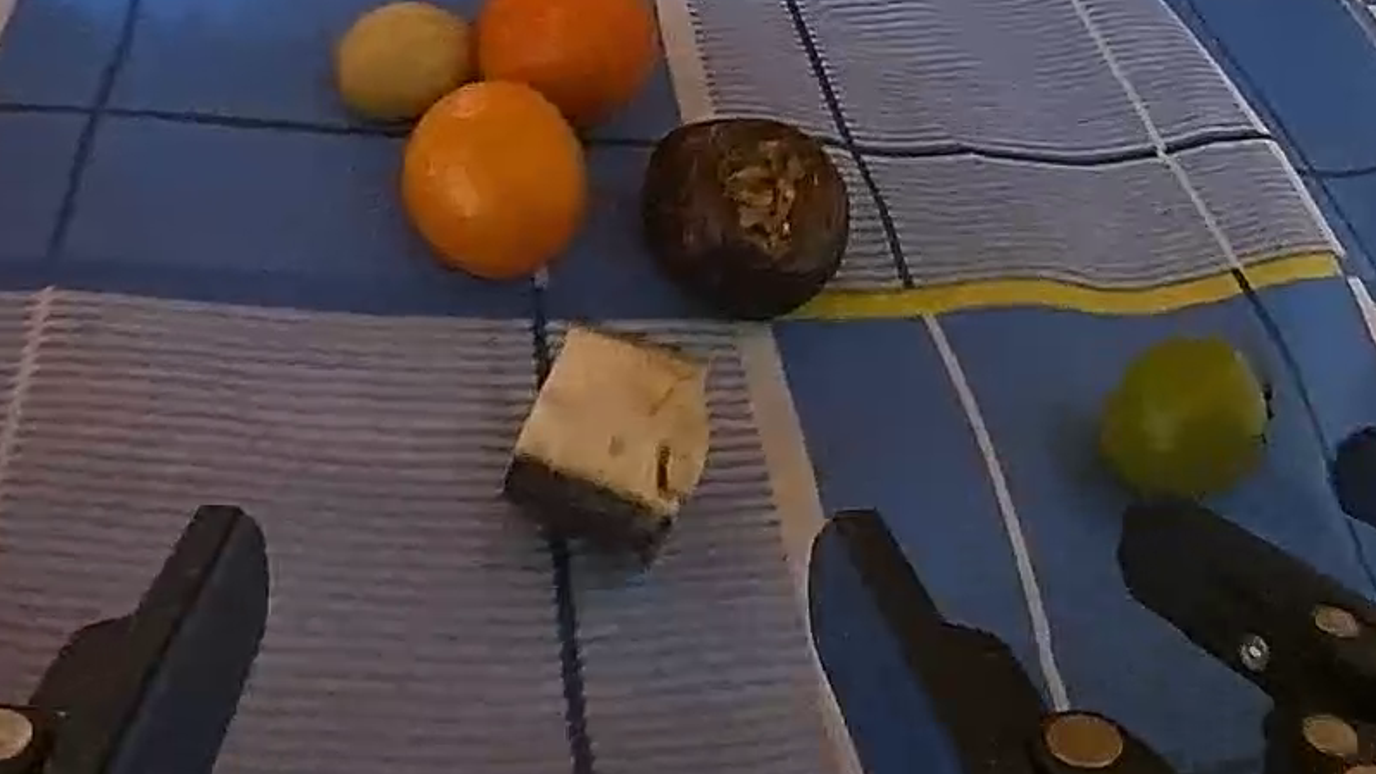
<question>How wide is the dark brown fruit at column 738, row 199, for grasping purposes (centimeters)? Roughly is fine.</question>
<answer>~4 centimeters.</answer>
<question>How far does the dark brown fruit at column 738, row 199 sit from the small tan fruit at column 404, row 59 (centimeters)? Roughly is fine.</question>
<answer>~7 centimeters.</answer>
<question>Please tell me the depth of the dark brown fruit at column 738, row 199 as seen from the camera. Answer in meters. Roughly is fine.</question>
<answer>~0.19 meters.</answer>
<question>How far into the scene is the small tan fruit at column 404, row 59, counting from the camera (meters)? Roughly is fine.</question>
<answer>~0.21 meters.</answer>
